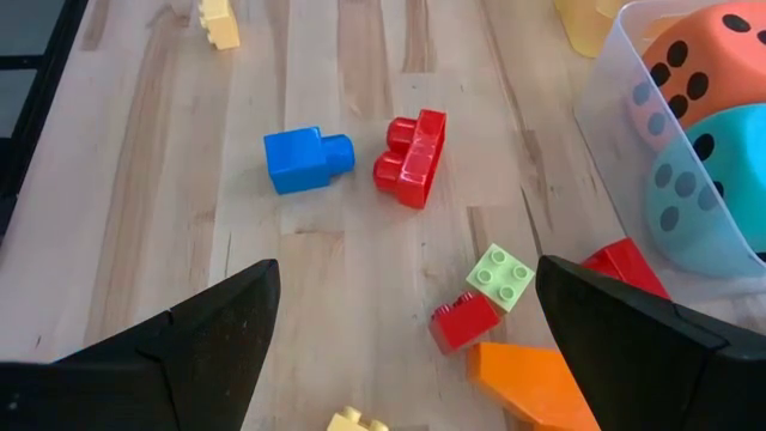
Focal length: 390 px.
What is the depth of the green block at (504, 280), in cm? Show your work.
Actual size ≈ 3.1 cm
Edge pixels: (479, 261), (521, 292)
Apparent size = sqrt((521 - 479)^2 + (292 - 261)^2) = 52 px
Distance from the camera = focal length * actual size / apparent size = 390 * 3.1 / 52 = 23.2 cm
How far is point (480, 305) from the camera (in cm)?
21.8
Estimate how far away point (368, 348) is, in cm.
23.7
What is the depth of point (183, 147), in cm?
29.5
